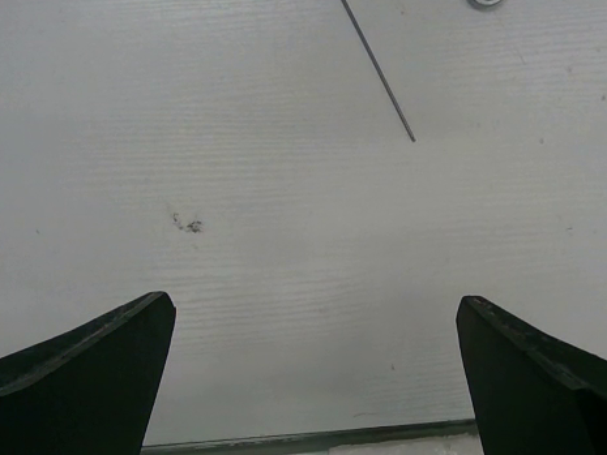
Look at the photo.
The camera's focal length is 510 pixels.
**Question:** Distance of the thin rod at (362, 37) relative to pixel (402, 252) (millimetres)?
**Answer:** Estimated: 117 mm.

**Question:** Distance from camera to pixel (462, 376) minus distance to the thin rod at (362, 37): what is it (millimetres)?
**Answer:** Just about 44 mm.

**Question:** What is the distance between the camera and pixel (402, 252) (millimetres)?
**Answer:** Roughly 286 mm from the viewpoint.

